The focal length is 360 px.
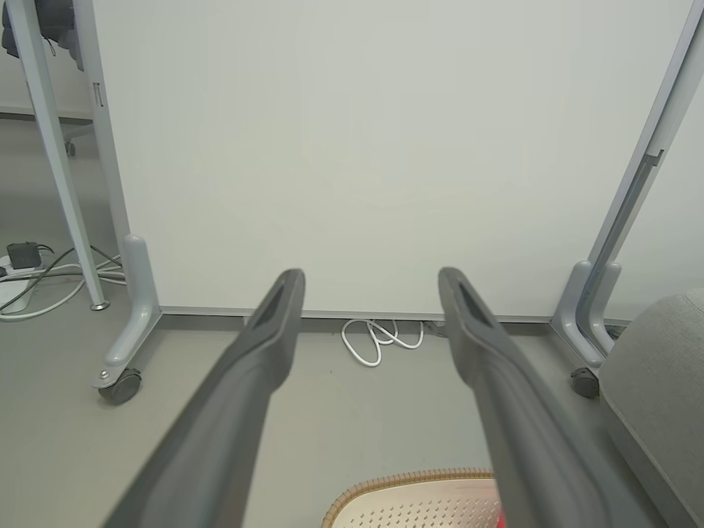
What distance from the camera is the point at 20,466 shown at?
56.2 centimetres

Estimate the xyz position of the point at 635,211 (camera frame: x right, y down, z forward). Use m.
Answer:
(0.609, -0.112, 0.708)

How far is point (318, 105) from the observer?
595 mm

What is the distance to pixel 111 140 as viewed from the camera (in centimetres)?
61.6

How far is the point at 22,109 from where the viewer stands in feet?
7.31

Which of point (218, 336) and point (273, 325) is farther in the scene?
point (218, 336)

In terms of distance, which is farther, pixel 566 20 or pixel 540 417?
pixel 566 20

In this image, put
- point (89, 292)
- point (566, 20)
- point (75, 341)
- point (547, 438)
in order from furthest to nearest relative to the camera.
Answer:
point (89, 292)
point (75, 341)
point (566, 20)
point (547, 438)

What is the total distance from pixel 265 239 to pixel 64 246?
778 mm

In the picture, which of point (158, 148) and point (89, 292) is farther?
point (89, 292)

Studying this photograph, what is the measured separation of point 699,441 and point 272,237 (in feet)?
2.40

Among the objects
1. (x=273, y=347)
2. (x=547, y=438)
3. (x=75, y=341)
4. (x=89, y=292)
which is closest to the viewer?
(x=547, y=438)

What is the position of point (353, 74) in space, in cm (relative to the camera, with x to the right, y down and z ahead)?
(0.4, -30.9, 57.3)

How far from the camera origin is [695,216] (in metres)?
0.72

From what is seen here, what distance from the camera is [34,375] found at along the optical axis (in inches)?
27.84

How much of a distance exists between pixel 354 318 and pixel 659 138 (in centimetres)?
73.0

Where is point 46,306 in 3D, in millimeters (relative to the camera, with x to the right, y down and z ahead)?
(-713, 100, 878)

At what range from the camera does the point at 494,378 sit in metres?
0.07

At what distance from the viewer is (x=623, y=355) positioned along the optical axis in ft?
1.85

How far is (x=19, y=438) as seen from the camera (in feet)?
1.97

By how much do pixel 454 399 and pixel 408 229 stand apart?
0.36 m

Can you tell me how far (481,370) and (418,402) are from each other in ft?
2.28

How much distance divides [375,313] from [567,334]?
1.501ft
